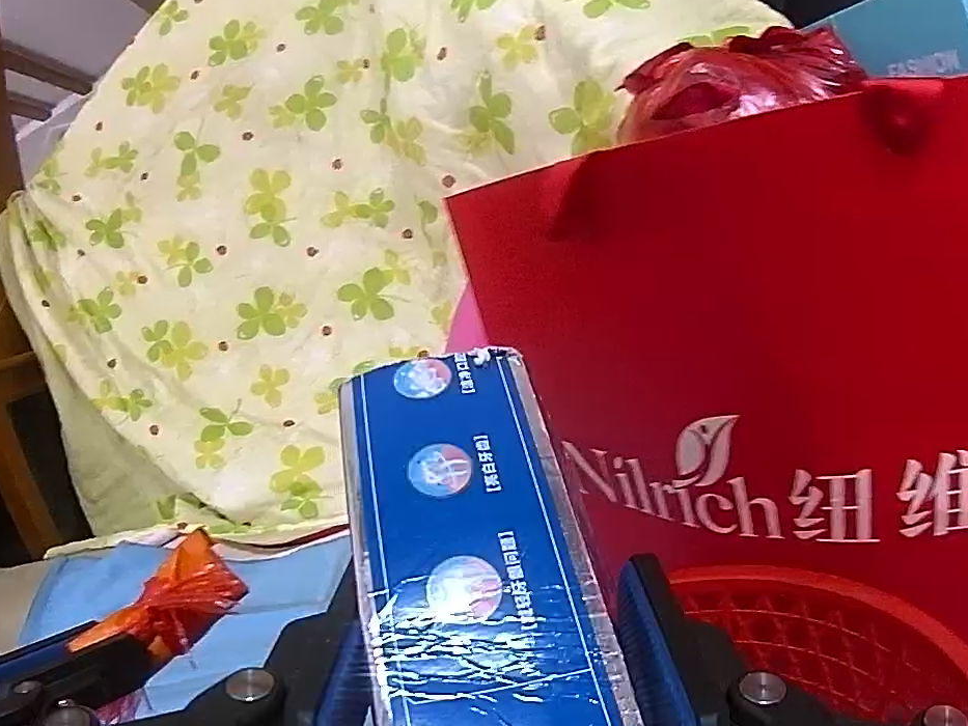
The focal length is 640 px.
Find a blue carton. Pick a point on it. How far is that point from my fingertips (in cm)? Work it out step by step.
Where the fingertips would meet: pixel (501, 568), depth ≈ 12.9 cm
Blue carton: pixel (501, 691), depth ≈ 8.9 cm
Forward = object depth − fingertip depth = 8.9 − 12.9 = -4.0 cm
Right of the fingertips ≈ 0.0 cm
Down from the fingertips ≈ 0.9 cm
Total distance = √(forward² + right² + down²) = √((-4.0)² + 0.0² + 0.9²) = 4.1 cm
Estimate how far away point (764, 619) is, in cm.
25.1
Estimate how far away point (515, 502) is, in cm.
11.3
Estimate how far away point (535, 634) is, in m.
0.10
